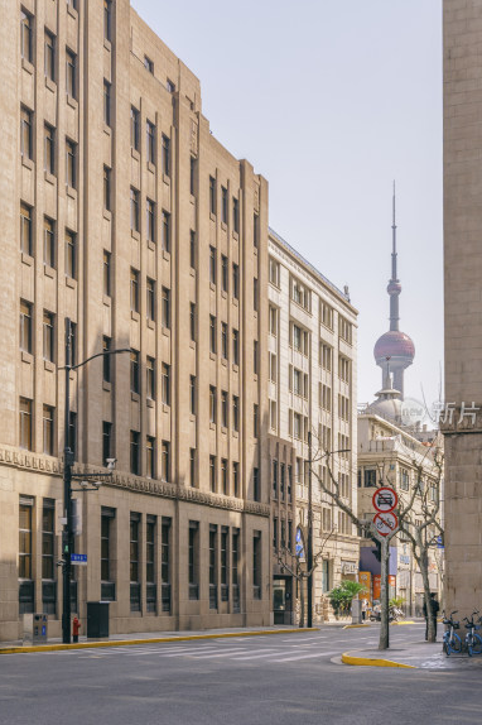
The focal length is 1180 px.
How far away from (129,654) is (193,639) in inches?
585

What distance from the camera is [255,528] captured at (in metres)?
69.2

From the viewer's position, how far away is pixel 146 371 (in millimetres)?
55152

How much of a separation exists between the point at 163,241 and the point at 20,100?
50.9 ft

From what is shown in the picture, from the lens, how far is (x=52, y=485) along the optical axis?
44174mm

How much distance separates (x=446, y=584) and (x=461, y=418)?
435 centimetres

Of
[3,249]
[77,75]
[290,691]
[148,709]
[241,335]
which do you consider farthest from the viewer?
[241,335]

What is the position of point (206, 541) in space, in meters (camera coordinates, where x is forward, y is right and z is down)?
(60.78, -1.79, 9.21)

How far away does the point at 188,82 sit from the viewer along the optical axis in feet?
217

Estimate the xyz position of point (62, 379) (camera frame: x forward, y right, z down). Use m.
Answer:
(45.77, -6.88, 0.66)

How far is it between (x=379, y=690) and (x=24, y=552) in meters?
26.1

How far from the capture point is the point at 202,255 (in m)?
63.1

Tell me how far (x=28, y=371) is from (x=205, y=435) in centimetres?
1996

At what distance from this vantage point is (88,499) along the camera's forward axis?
155ft

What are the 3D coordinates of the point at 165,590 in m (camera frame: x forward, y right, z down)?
(55.83, -3.56, 10.80)

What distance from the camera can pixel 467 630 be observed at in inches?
1109

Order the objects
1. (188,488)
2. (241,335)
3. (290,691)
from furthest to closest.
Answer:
(241,335) → (188,488) → (290,691)

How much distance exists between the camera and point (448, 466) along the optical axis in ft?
101

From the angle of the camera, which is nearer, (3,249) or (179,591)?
(3,249)

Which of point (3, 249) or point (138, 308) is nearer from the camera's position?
point (3, 249)

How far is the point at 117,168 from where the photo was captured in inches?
2080

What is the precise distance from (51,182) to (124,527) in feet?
48.7

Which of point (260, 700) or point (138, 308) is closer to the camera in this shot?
point (260, 700)
